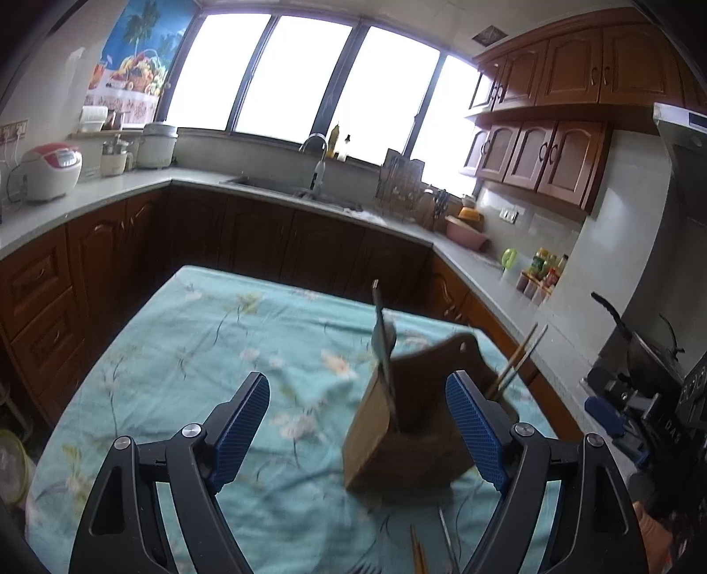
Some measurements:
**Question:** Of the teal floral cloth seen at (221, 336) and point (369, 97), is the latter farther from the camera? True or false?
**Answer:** true

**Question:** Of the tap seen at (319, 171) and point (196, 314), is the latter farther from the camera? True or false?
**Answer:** false

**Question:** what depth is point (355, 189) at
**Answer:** 176.3 centimeters.

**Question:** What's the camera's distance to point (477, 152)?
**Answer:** Around 161.7 centimeters.

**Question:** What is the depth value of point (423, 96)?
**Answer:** The camera is 151.2 centimeters from point (423, 96).

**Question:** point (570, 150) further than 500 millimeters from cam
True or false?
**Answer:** true

